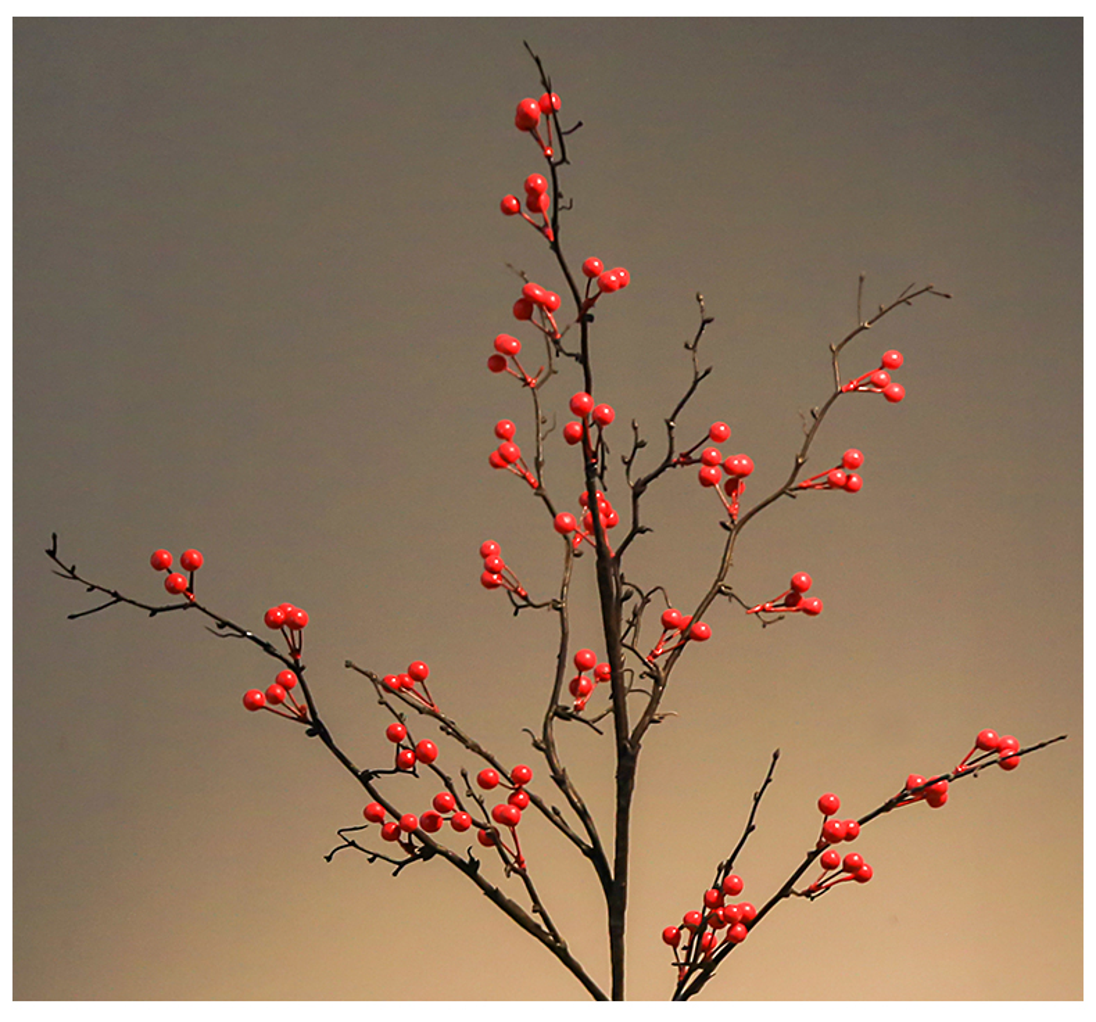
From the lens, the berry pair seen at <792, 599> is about 80.3 cm away.
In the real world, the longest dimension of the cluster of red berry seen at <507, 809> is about 4.5 cm.
